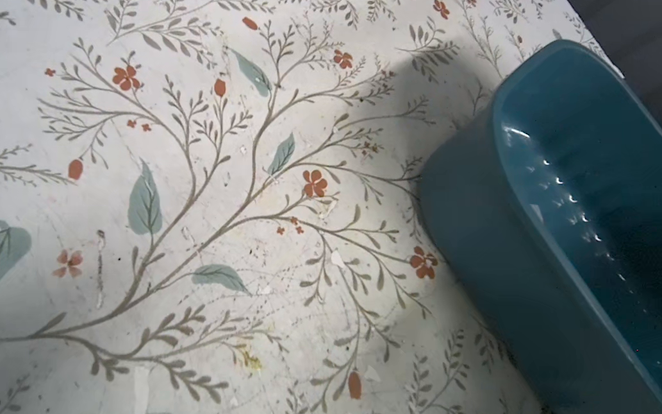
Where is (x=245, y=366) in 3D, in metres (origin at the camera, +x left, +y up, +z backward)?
(0.037, -0.062, -0.178)

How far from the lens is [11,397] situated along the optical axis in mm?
129

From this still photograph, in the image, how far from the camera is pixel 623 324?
336 mm

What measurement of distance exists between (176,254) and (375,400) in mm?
111

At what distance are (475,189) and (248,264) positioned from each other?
0.11m

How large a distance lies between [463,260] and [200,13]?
189mm

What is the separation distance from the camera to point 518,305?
232 mm

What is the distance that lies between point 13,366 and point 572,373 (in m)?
0.24

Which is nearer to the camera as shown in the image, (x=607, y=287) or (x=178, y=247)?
(x=178, y=247)

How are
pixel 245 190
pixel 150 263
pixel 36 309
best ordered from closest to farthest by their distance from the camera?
pixel 36 309 → pixel 150 263 → pixel 245 190

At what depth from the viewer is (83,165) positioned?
16.6cm

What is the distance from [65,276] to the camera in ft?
0.49

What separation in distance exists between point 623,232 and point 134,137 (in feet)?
1.10

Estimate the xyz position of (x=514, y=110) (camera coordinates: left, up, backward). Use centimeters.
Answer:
(-12.1, 6.2, -32.4)

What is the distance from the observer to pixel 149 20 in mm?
208

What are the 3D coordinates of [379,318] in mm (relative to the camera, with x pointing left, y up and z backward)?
(-21, -52, -226)

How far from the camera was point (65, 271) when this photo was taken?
0.491ft

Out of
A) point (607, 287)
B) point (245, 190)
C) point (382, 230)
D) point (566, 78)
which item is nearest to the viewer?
point (245, 190)

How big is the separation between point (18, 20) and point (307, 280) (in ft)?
0.57

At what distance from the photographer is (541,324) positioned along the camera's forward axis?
0.23 metres

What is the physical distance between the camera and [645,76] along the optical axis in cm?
54.3

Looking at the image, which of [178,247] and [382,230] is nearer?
[178,247]
